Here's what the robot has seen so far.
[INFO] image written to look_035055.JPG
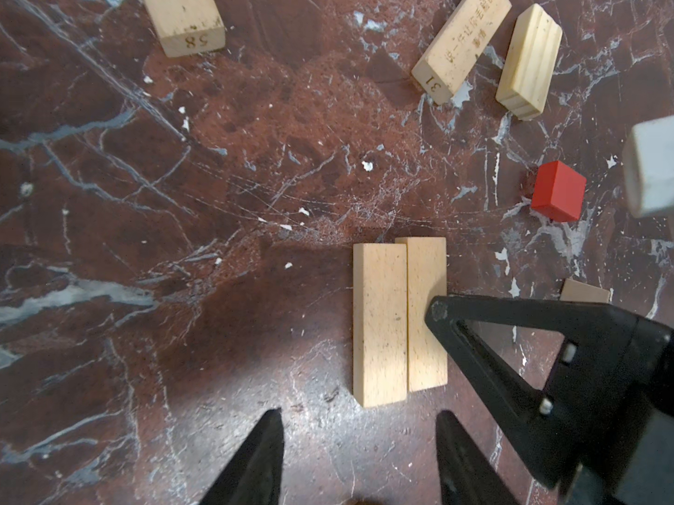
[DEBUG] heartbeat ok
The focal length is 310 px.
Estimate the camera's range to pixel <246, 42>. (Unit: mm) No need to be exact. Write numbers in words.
One hundred forty-nine millimetres
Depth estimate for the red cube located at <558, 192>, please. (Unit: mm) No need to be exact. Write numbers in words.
One hundred ninety-five millimetres
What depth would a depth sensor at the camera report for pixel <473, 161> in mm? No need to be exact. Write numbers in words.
One hundred ninety-two millimetres
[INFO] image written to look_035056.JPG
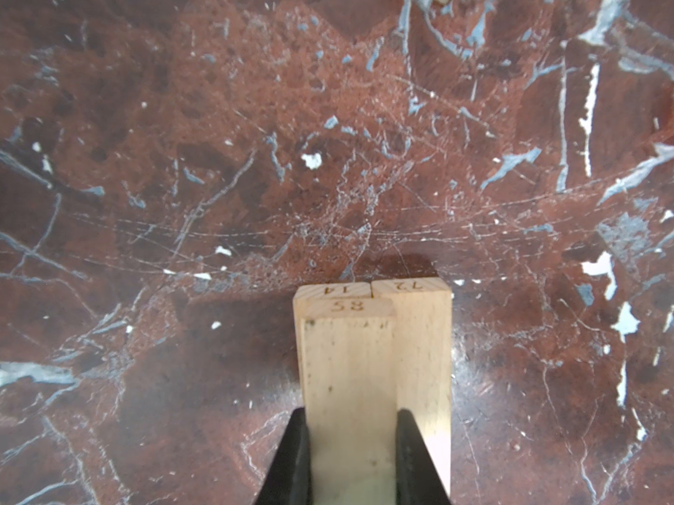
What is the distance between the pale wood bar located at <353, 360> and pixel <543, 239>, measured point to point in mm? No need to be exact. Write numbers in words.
Seventy-eight millimetres
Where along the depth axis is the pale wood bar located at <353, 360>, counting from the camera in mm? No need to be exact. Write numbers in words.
Eighty-two millimetres
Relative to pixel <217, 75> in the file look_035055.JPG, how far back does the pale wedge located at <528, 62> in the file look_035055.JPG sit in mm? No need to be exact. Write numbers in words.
Forty-three millimetres
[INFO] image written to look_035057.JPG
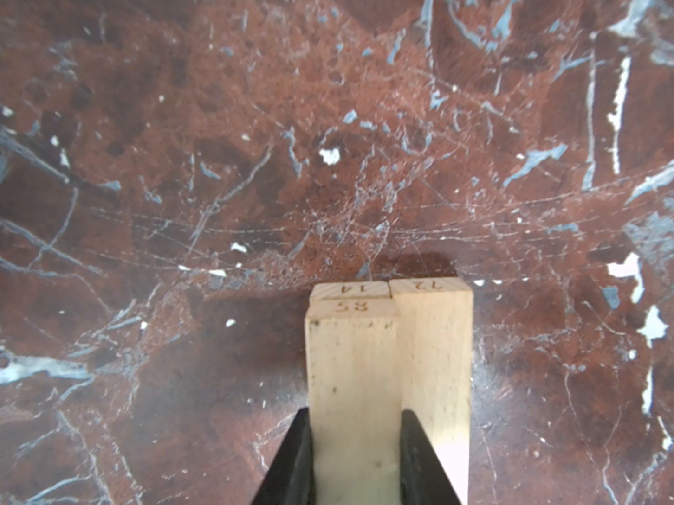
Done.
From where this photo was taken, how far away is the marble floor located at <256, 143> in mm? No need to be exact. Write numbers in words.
One hundred three millimetres
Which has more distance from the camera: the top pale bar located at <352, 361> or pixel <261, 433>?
Pixel <261, 433>
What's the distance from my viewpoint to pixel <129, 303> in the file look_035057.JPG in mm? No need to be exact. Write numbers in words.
One hundred seventeen millimetres
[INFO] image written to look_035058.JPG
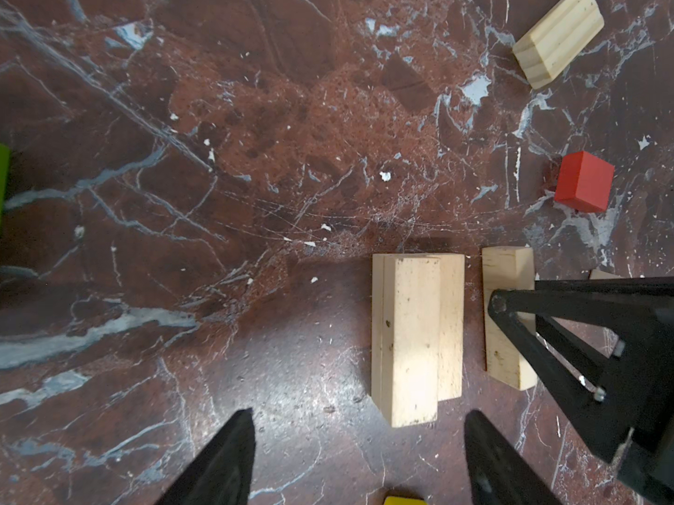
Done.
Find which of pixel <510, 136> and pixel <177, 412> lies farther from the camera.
Pixel <510, 136>
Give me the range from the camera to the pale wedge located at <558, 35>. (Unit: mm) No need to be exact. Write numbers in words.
One hundred seventy-eight millimetres
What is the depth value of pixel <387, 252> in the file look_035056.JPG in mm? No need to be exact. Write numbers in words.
One hundred nine millimetres
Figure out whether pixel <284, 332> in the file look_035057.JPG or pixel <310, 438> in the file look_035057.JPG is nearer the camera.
Pixel <310, 438> in the file look_035057.JPG
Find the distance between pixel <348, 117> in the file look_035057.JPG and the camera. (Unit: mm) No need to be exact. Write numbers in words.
Ninety-nine millimetres
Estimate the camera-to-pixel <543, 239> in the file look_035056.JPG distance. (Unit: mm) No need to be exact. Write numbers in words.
One hundred four millimetres
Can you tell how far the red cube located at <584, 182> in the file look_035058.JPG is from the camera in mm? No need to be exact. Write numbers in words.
One hundred eighty-seven millimetres
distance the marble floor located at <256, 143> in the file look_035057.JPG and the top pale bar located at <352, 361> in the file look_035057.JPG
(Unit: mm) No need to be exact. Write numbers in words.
Sixty-nine millimetres
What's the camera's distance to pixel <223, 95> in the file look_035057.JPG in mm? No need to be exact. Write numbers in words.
One hundred one millimetres
